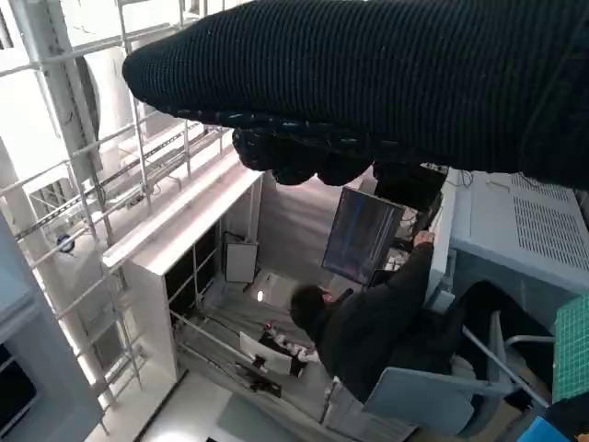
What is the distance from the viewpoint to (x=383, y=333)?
45.38 inches

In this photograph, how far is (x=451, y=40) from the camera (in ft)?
0.195

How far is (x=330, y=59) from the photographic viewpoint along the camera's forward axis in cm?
6.7

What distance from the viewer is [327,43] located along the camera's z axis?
0.219ft

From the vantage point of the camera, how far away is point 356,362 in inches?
48.25

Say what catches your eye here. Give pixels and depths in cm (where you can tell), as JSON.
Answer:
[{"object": "seated person", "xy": [387, 322], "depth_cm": 113.9}, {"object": "monitor", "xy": [361, 238]}]

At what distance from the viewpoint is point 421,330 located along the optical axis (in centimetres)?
112.7

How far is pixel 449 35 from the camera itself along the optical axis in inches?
2.33

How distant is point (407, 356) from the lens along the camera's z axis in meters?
1.119
